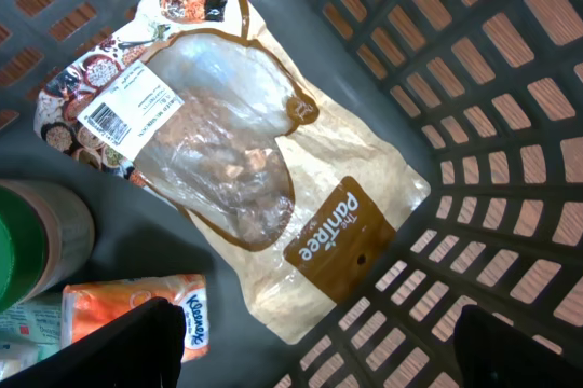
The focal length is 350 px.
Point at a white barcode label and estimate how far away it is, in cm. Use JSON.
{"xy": [135, 106], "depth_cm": 20.2}
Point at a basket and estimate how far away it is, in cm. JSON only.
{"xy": [516, 79], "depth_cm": 16.3}
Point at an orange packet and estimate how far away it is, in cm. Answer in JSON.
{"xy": [96, 302], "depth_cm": 18.3}
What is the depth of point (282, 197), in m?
0.219
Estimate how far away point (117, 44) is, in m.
0.208
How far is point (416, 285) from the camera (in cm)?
21.7
